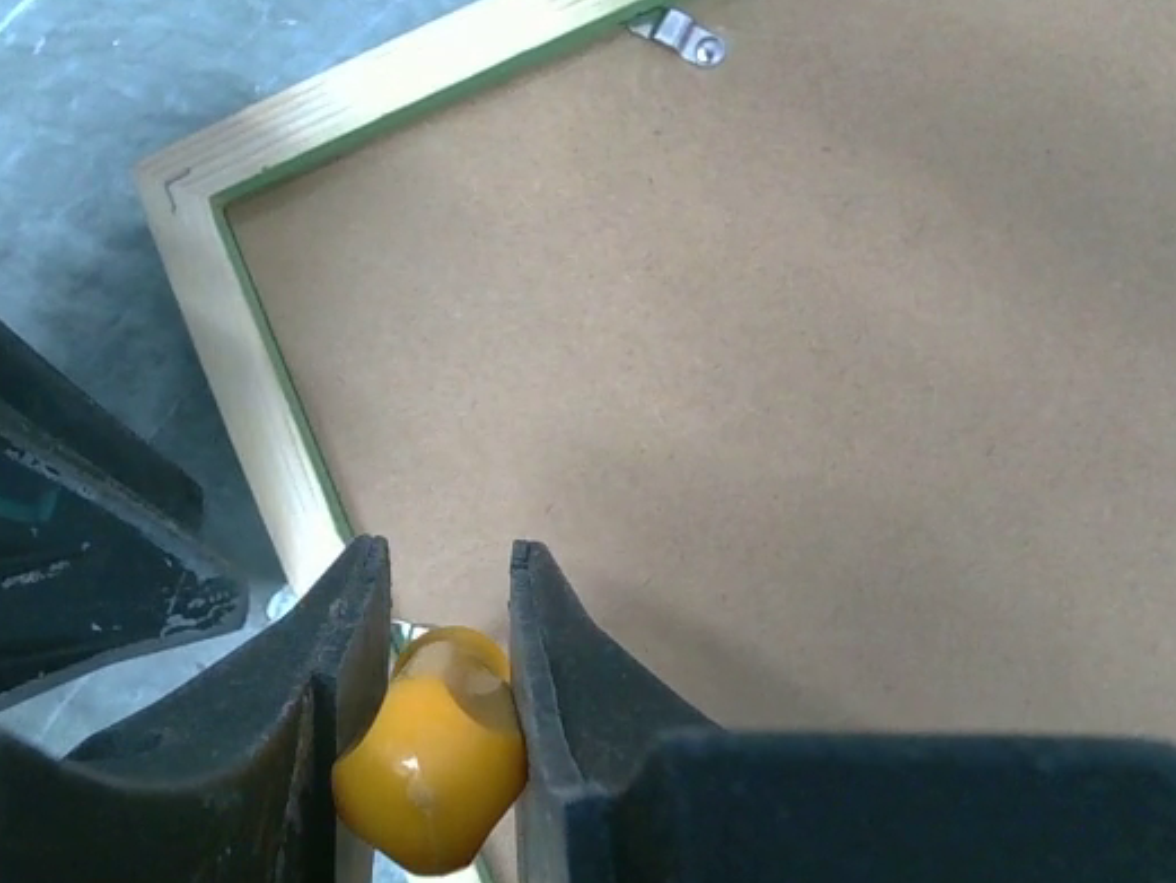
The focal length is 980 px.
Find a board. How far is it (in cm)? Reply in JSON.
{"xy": [899, 326], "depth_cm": 20.7}
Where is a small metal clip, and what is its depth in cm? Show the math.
Pixel: (667, 25)
Edge pixels: (645, 15), (723, 56)
Size in pixels = √((723 - 645)² + (56 - 15)²) = 88 px
True size ≈ 1.9 cm
Depth = focal length × true size / size in pixels = 980 × 1.9 / 88 = 21.2 cm
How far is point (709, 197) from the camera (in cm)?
21.2
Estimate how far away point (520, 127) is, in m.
0.217
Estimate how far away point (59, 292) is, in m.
0.239
